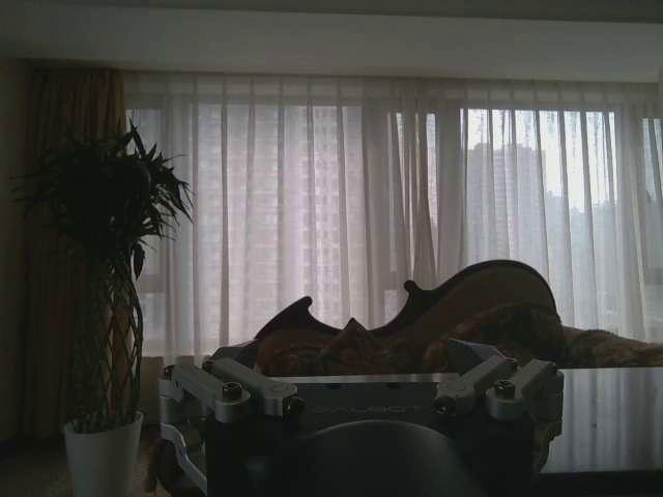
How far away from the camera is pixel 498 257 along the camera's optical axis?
2.717 m

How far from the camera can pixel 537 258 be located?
2.833 m

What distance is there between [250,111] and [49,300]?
5.634ft

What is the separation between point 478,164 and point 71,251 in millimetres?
2650

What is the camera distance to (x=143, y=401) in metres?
2.599

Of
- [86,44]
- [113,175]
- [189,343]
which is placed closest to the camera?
[113,175]

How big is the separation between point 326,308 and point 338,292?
0.128 meters

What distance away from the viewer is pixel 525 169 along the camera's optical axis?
2871 millimetres

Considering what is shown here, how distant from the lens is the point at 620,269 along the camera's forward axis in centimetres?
286.3

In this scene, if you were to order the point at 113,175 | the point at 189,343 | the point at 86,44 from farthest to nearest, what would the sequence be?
the point at 189,343 → the point at 86,44 → the point at 113,175

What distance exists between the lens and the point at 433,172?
2828 millimetres

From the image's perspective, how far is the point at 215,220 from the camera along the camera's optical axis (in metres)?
2.690

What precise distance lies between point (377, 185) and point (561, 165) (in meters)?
1.343

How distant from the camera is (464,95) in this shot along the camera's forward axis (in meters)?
2.871

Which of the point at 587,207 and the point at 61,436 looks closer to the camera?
the point at 61,436

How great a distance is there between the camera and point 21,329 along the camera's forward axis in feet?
7.917

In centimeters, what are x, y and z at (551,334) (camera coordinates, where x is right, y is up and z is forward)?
(102.3, -38.9, 188.2)

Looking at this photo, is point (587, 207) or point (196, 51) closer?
point (196, 51)

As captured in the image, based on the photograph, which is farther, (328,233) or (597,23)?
(328,233)

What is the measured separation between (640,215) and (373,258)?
1.975 metres

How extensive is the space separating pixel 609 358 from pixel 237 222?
214.6 cm

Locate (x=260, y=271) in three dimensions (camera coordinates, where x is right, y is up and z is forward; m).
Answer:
(-0.475, -0.133, 2.696)

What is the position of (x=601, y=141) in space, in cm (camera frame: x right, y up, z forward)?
(193.9, 79.5, 290.4)
